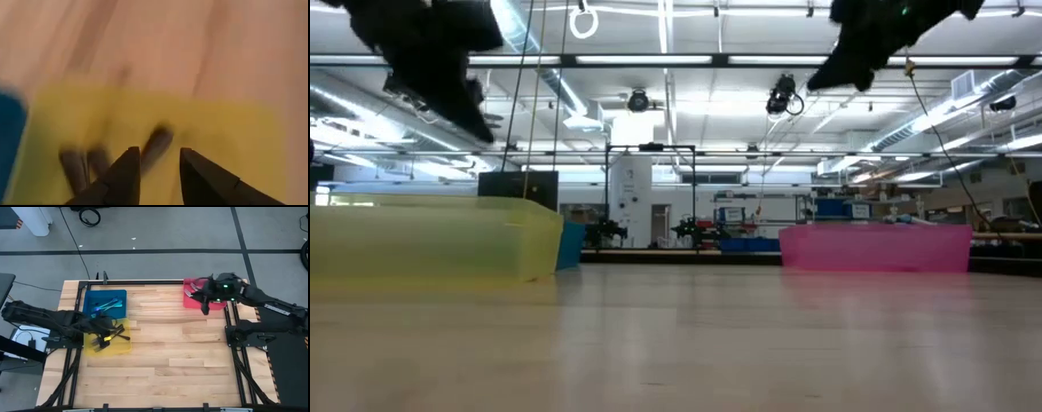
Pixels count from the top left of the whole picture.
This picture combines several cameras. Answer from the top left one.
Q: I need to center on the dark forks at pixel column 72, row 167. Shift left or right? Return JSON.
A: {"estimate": "left"}
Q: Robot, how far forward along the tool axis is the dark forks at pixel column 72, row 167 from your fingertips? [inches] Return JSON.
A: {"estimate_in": 4.2}
